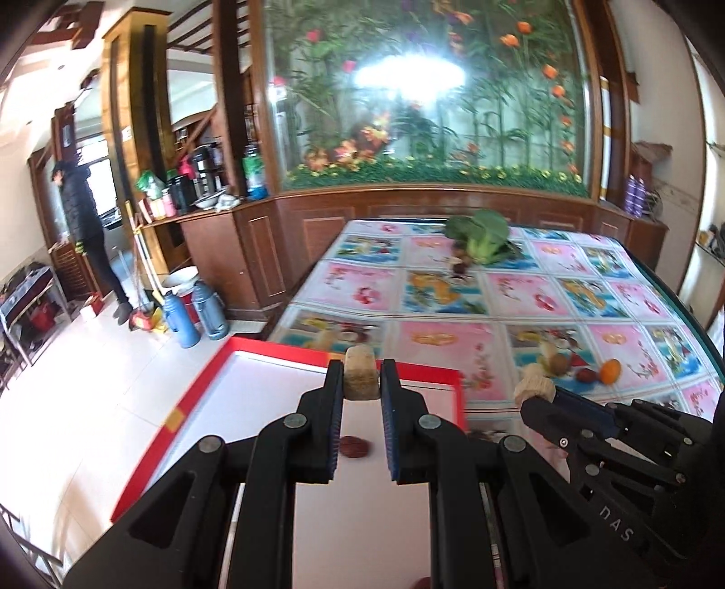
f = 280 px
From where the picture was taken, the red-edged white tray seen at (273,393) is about 26cm away.
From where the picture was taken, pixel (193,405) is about 23cm away.
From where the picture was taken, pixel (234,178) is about 127cm away.
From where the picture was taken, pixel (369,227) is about 65cm away.
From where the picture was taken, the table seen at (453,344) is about 31cm away.
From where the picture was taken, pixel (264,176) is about 126cm away.
